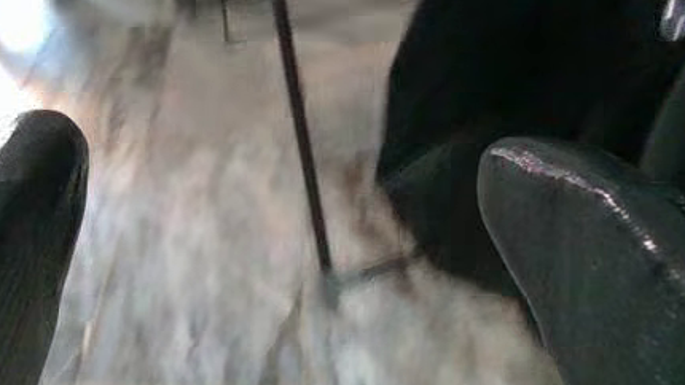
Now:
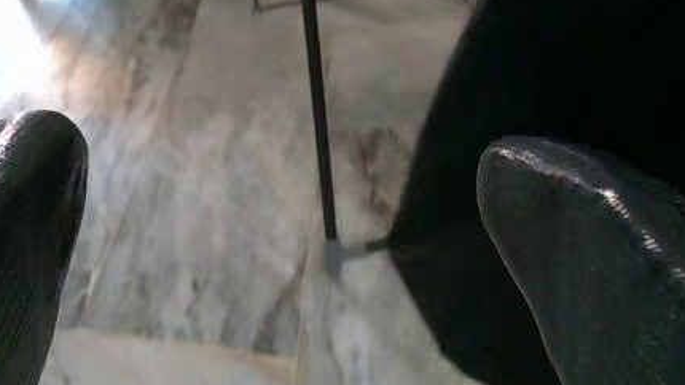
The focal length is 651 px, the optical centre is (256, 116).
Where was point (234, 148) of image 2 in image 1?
[220, 184]
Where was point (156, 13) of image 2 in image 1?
[128, 53]
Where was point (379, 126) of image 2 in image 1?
[363, 148]
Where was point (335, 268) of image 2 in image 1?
[332, 298]
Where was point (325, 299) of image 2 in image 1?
[326, 332]
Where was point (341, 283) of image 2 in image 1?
[340, 314]
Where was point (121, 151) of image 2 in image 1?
[104, 199]
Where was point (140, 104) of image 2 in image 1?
[120, 147]
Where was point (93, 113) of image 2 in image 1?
hidden
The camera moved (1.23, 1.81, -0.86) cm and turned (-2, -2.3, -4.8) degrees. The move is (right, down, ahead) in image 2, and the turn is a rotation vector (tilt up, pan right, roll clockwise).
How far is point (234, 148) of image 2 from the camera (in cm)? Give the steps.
In image 1: (220, 184)
Lens distortion: small
Corrected for the turn = (220, 184) rotated by (2, 2.3, 4.8) degrees = (242, 159)
Parallax in y = 159 − 148 = 11 px
Pixels from centre = 159 − 116 = 43 px
Depth = (focal length × move down − pixels from centre × move ahead) ÷ parallax = (651 × 1.81 − 43 × (-0.86)) ÷ 11 = (1178.31 − (-36.98)) ÷ 11 = 1215.29 ÷ 11 = 110.5 cm
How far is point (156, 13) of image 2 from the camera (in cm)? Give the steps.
In image 1: (128, 53)
Lens distortion: small
Corrected for the turn = (128, 53) rotated by (2, 2.3, 4.8) degrees = (161, 21)
Parallax in y = 21 − 13 = 8 px, too small to triangulate
Depth by eye ≈ 140.4 cm
